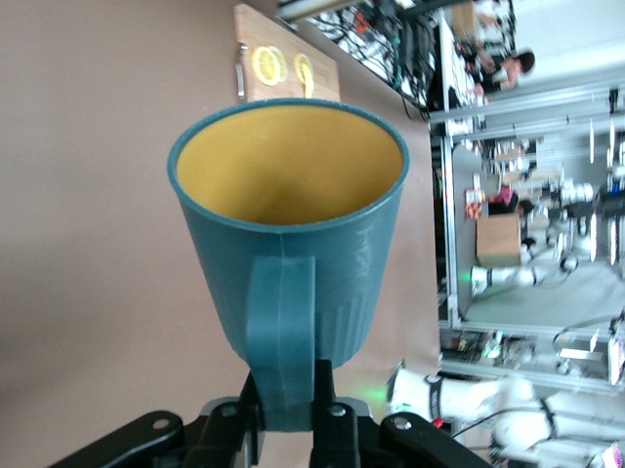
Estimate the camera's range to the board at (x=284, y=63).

Somewhere near 672 millimetres.

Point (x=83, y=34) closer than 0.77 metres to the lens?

Yes.

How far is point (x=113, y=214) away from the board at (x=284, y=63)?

roughly 425 millimetres

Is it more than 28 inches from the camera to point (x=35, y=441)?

No.

